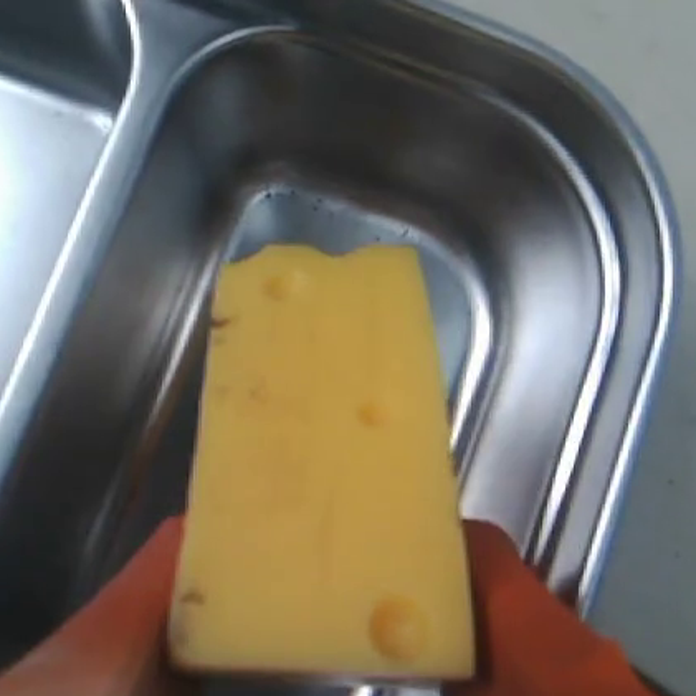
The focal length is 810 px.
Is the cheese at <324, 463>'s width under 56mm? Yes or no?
yes
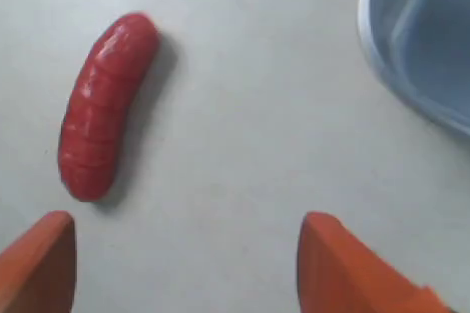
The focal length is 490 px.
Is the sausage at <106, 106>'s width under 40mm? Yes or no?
yes
